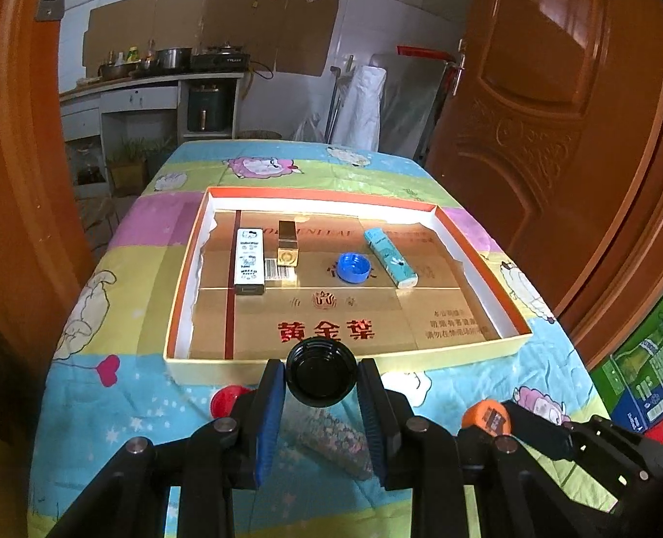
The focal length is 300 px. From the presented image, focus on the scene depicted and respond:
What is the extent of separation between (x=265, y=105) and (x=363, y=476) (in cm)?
209.9

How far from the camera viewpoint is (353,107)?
1.326 metres

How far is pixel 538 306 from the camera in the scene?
32.1cm

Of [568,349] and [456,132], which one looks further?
[456,132]

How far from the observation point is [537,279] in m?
0.595

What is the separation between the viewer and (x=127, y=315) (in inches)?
7.73

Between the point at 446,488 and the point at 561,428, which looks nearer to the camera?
the point at 446,488

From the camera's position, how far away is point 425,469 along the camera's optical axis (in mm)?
58

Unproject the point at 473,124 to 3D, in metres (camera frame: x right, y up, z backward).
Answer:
(0.477, 0.495, -0.840)

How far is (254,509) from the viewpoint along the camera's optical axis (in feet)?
0.395

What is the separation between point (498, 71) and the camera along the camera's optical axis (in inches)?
26.48

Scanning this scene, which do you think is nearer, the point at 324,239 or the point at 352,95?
the point at 324,239

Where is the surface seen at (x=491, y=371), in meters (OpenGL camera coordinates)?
(0.140, -0.086, -0.220)

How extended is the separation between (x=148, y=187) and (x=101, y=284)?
0.705 feet

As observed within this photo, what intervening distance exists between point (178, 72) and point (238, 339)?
166.4cm

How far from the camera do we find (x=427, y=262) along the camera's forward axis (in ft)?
1.057

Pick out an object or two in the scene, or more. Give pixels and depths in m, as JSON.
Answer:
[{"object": "blue bottle cap", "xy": [354, 267], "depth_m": 0.274}, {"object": "gold rectangular box", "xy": [288, 245], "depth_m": 0.262}, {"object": "light blue patterned tube box", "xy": [390, 257], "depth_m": 0.294}, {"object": "round black plastic cap", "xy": [321, 371], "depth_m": 0.118}]

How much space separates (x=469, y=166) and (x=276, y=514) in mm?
1020
